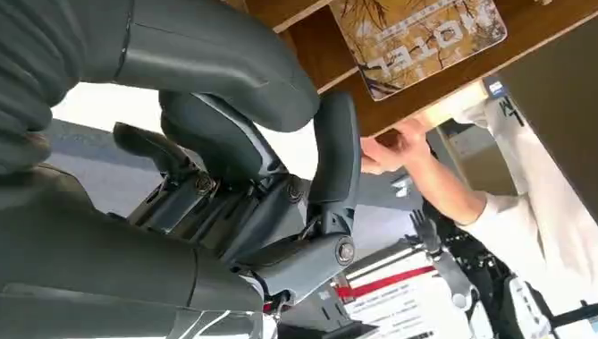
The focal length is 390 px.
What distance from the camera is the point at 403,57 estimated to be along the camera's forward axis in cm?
14.4

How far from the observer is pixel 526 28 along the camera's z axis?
0.15 metres

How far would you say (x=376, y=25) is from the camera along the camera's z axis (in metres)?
0.15

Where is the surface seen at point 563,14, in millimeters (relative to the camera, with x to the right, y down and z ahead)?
(102, -60, 142)

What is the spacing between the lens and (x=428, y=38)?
0.14 meters

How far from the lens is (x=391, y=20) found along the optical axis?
0.14 metres

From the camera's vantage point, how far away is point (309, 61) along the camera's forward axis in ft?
0.56

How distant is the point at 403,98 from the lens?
16.7 cm

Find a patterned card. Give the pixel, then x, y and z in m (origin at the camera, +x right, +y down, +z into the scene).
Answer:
[417,21], at (0.044, -0.055, 0.141)

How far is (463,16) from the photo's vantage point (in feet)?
0.45
